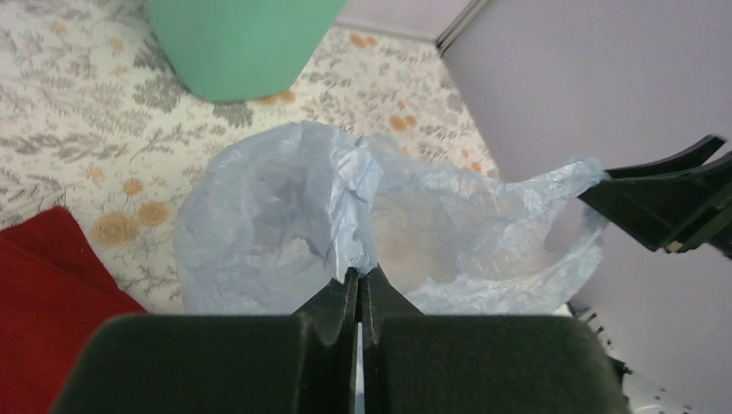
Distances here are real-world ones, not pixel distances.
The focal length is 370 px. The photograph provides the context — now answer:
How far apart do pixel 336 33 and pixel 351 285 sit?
72.7 cm

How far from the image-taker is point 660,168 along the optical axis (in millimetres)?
351

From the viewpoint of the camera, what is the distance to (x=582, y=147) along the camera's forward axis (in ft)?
2.50

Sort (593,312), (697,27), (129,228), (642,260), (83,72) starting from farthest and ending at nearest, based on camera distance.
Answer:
(593,312)
(642,260)
(697,27)
(83,72)
(129,228)

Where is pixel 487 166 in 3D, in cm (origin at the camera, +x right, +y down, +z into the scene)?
(26.1, -9.7, 81.0)

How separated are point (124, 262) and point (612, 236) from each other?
2.715 ft

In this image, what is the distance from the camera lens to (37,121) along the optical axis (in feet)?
1.28

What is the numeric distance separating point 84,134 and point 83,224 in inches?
4.32

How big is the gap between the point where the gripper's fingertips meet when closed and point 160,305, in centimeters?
32.2

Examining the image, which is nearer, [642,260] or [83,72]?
[83,72]

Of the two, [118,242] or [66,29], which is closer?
[118,242]

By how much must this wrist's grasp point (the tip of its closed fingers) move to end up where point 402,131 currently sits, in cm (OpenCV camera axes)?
(6.9, -17.1, 55.9)

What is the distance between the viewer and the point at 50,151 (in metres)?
0.39

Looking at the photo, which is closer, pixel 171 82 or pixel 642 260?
pixel 171 82

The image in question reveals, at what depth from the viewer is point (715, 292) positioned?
0.64 meters

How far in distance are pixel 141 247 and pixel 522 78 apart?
0.81m

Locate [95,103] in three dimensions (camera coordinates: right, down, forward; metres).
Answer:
(-0.320, -0.127, 0.431)

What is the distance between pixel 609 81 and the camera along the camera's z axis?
703 millimetres

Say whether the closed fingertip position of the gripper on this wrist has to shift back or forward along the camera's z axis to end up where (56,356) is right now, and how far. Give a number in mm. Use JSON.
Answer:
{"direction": "forward", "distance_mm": 137}

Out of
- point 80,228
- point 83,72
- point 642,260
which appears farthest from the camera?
point 642,260

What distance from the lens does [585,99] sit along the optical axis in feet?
2.43

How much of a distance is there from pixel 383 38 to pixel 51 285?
732 mm

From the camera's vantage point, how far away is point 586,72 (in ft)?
2.40

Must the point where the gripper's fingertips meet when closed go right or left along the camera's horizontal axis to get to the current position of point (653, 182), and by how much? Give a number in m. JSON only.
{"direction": "right", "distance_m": 0.239}

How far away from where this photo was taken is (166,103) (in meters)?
0.48

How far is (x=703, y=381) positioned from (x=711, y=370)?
0.092 feet

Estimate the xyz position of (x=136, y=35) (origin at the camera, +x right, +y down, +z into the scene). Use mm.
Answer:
(-312, -237, 496)
